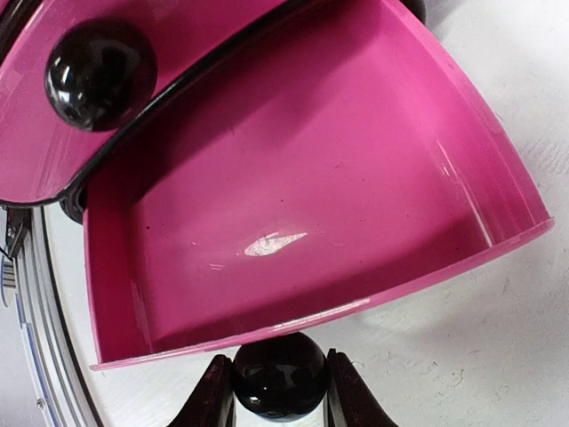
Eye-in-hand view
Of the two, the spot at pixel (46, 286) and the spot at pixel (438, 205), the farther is the spot at pixel (46, 286).
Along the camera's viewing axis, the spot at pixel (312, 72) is 13 cm out.
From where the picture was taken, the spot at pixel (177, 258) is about 14 cm away.
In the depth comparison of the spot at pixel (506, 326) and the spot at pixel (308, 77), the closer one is the spot at pixel (506, 326).
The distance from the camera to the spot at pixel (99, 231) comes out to 14 cm.
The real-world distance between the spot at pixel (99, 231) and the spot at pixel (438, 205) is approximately 15 cm.
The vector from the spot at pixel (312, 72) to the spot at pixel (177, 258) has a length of 11 cm.
